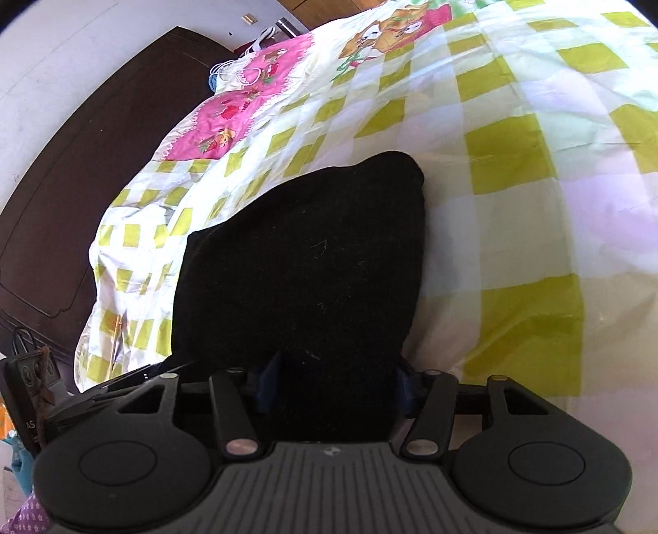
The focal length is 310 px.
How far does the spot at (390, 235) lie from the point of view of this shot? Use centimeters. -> Maybe 15cm.
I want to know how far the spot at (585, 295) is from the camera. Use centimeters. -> Roughly 9cm from the viewpoint.
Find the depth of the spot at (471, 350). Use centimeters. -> It's about 12cm away.
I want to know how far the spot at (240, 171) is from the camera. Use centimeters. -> It's roughly 49cm from the lens.
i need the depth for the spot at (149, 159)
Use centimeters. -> I'd say 87cm.
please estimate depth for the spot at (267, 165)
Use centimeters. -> Depth: 42cm.
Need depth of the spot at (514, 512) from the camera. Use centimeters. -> Approximately 3cm.
